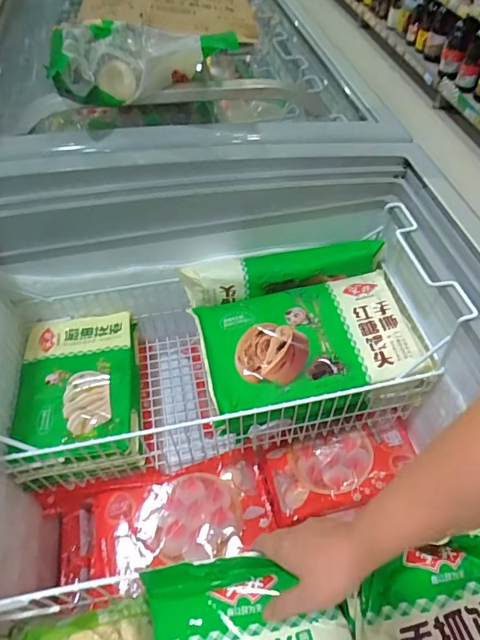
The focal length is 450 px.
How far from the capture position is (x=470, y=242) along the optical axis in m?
0.619

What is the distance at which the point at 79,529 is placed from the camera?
0.754 meters

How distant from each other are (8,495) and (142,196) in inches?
18.81

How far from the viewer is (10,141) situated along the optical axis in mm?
656

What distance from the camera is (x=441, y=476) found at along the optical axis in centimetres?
36.9

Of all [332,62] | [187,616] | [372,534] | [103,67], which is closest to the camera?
[372,534]

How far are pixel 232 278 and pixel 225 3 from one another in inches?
28.33

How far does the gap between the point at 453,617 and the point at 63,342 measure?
65.1 centimetres

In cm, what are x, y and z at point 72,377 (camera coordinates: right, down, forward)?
(-26.3, 9.1, 71.1)

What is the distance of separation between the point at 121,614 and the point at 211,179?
1.880 feet

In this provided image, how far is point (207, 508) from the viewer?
0.730m

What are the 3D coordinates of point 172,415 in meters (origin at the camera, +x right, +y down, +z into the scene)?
(-0.120, 0.169, 0.802)

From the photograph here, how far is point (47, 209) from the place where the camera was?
643 mm

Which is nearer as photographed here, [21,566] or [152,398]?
[21,566]

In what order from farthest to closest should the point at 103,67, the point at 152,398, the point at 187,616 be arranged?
1. the point at 152,398
2. the point at 103,67
3. the point at 187,616

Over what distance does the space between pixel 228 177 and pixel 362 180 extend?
0.216 meters

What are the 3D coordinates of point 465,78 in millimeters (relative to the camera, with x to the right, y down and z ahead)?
(1085, -1160, 2120)

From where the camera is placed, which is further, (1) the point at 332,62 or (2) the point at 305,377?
(1) the point at 332,62

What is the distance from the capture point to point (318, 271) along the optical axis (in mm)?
738

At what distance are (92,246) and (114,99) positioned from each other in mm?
222

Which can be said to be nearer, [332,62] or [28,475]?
[28,475]

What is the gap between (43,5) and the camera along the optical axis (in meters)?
1.297

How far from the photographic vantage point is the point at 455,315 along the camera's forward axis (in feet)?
1.898
